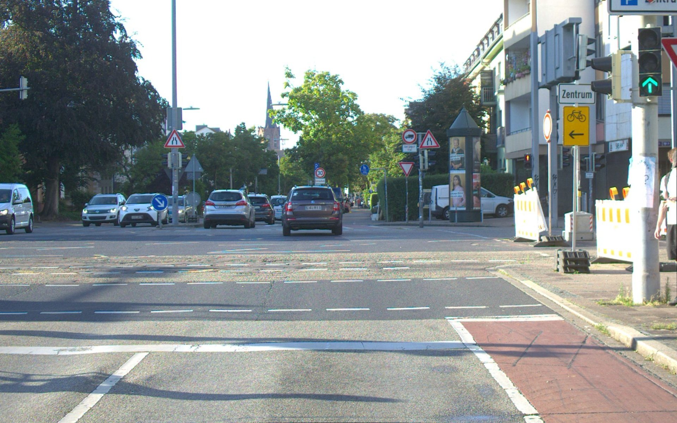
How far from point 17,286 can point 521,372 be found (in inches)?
388

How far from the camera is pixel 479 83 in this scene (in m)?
77.3

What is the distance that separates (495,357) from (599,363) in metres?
0.90

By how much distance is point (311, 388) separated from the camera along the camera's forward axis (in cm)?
900

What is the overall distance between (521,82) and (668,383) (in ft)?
182

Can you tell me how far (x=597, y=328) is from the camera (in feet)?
41.3

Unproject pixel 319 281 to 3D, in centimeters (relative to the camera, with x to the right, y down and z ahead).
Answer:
(-25, 112, 1835)

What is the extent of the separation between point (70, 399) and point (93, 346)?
292cm

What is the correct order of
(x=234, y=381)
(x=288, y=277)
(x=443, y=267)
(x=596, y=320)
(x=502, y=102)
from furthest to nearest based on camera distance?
(x=502, y=102) > (x=443, y=267) > (x=288, y=277) > (x=596, y=320) > (x=234, y=381)

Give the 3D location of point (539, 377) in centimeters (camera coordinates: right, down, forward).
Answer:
(161, 134, 959)

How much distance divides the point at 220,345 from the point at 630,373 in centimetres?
383

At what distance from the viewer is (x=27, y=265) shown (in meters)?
22.4

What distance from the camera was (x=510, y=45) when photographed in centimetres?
7245

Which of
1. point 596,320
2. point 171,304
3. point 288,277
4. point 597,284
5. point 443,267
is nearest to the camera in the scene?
point 596,320

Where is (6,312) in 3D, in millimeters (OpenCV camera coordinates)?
(-3913, 1239, 14319)

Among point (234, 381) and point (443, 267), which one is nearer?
point (234, 381)

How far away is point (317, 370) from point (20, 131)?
66.0 m

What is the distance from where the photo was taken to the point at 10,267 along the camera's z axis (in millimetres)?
21741

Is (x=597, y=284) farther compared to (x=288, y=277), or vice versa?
(x=288, y=277)

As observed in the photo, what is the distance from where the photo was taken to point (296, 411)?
26.6 ft

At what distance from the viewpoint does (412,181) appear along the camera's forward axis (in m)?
65.6

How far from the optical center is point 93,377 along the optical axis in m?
9.44

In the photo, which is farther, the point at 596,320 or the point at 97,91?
the point at 97,91
